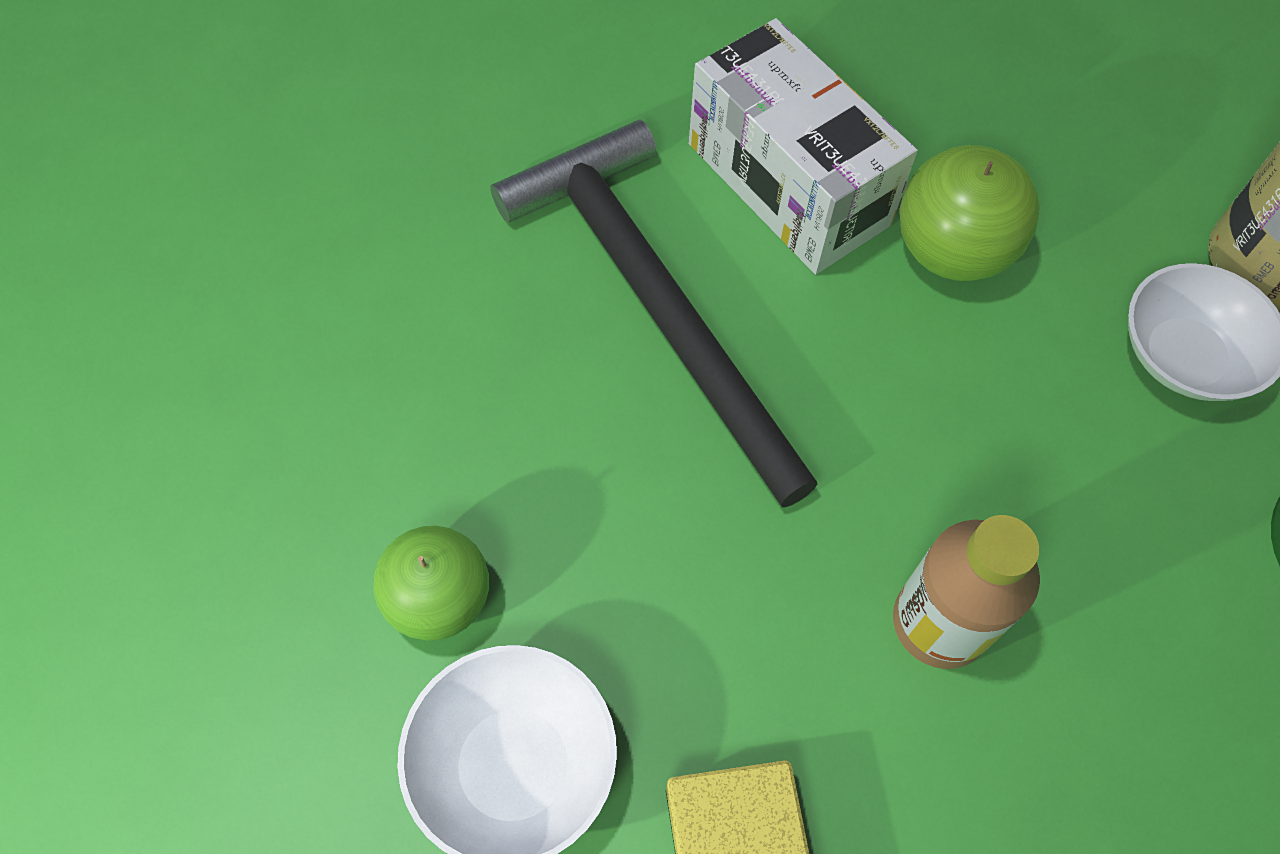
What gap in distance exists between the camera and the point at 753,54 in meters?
0.718

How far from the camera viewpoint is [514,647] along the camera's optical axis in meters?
0.588

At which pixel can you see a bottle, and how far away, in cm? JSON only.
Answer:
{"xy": [968, 591], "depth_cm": 54.4}

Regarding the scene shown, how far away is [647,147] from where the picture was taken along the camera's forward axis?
0.756 meters

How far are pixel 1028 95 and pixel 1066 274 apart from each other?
15.1cm

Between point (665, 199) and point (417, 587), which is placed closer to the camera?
point (417, 587)

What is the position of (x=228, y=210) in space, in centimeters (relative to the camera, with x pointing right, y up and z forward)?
(-27.1, 14.2, 75.2)

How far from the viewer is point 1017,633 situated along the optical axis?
0.633 metres

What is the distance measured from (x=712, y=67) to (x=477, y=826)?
1.522ft

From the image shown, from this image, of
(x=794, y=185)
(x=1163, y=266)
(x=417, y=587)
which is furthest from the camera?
(x=1163, y=266)

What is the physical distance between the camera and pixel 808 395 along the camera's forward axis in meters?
0.698

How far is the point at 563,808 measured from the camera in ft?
1.899

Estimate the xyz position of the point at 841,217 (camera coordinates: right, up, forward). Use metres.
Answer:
(0.122, 0.127, 0.691)

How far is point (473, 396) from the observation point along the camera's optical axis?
694mm

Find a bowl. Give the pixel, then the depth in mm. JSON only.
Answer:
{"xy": [507, 754], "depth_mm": 596}

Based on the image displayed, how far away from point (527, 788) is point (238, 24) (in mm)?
580

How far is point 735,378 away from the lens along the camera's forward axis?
674mm

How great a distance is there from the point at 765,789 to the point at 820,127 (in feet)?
1.262

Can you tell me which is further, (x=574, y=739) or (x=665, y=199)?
(x=665, y=199)
